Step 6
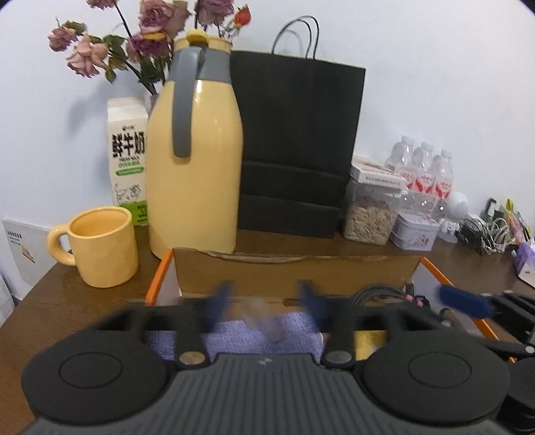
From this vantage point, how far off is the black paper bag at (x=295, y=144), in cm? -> 41.4 cm
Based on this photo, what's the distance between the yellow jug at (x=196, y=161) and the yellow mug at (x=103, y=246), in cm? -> 15.1 cm
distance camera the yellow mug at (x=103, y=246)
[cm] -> 24.9 cm
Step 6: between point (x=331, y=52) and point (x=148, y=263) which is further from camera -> point (x=331, y=52)
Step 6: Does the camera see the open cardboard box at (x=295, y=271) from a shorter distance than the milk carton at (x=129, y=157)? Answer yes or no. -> yes
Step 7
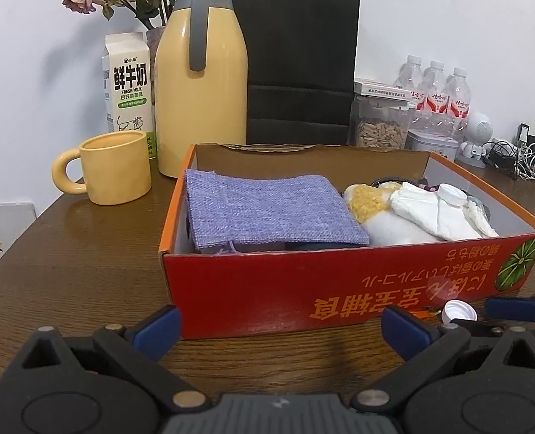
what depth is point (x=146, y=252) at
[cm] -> 28.5 cm
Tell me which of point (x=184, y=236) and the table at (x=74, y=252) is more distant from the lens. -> the table at (x=74, y=252)
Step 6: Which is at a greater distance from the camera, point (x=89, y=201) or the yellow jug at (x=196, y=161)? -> point (x=89, y=201)
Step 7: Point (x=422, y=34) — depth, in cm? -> 56.1 cm
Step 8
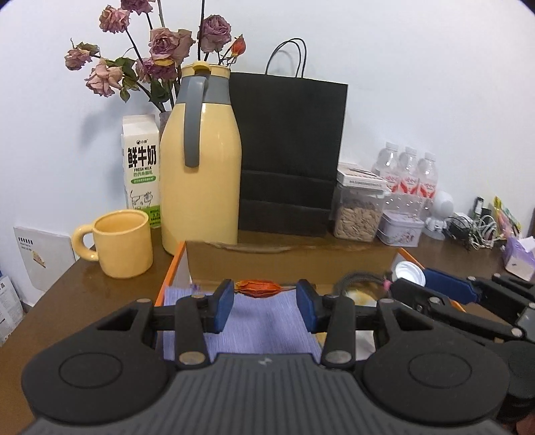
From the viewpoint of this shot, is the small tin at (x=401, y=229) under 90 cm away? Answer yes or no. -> yes
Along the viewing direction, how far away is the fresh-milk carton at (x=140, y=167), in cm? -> 42.8 cm
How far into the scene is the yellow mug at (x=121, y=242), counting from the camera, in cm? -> 30.8 cm
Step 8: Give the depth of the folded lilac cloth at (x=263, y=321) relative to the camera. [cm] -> 22.1 cm
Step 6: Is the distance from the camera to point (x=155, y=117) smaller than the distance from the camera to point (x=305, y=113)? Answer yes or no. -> yes
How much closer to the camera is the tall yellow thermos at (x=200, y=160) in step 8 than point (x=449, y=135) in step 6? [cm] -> 14.9 cm
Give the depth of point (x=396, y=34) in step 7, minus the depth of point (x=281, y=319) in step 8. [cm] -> 33.9 cm
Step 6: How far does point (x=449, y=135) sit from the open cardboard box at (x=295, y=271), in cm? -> 56.5 cm
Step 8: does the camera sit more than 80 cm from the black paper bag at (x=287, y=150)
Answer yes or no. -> no
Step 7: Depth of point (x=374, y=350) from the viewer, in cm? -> 19.0 cm
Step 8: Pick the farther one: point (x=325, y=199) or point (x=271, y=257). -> point (x=325, y=199)
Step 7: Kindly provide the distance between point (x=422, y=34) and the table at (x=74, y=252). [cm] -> 76.2 cm
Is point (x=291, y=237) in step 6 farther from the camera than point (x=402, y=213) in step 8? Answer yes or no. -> no
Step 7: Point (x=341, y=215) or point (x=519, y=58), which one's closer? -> point (x=341, y=215)
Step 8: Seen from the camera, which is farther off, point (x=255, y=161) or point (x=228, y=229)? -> point (x=255, y=161)
